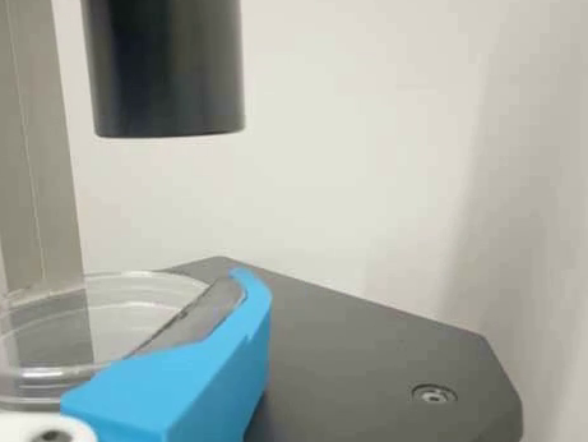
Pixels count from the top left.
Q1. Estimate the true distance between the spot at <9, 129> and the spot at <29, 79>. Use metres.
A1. 0.023

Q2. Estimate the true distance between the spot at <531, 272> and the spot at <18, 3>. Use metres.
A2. 0.282

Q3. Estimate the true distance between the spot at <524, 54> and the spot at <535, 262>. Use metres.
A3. 0.107

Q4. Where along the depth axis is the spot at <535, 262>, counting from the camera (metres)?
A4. 0.309

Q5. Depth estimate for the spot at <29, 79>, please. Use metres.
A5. 0.239

